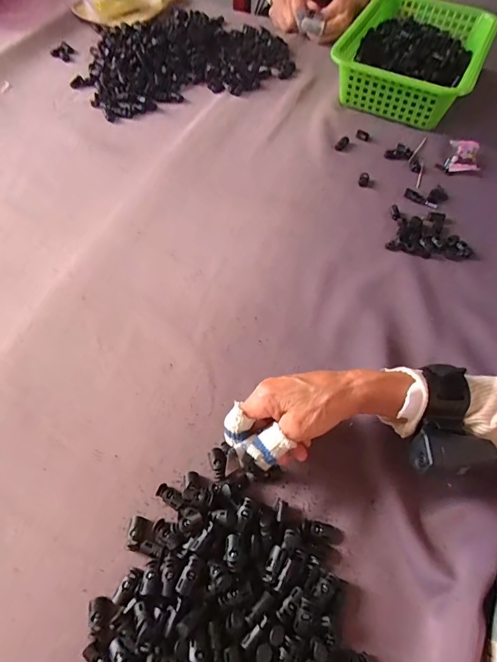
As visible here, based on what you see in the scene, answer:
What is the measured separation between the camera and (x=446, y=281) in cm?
47.3

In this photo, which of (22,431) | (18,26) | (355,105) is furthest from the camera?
(18,26)

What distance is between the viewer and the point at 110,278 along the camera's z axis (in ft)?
1.56

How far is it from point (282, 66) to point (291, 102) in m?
0.10

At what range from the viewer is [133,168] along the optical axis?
0.58 m

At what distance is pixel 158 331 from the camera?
1.437ft

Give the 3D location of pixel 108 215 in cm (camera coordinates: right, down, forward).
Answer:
(-19.0, -15.6, 53.8)

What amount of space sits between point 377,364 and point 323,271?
0.466 ft

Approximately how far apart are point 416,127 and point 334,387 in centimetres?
56.2

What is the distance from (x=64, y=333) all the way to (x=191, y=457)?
200 millimetres

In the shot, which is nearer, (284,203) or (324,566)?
(324,566)

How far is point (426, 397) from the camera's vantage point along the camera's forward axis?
0.31 meters

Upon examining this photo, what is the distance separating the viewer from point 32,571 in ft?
1.04

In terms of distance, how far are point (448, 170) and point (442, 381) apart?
1.408 feet

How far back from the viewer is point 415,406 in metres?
0.32

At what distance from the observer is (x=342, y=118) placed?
2.134 feet

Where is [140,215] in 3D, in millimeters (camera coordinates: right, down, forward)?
(-146, -157, 539)

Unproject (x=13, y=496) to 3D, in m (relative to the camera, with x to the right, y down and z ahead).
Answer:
(-0.211, 0.149, 0.345)

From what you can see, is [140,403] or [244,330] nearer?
[140,403]

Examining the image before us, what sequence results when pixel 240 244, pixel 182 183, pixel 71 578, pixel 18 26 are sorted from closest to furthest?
pixel 71 578
pixel 240 244
pixel 182 183
pixel 18 26

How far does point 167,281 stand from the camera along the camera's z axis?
18.80 inches

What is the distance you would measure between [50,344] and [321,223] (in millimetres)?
376

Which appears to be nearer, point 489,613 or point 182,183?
point 489,613
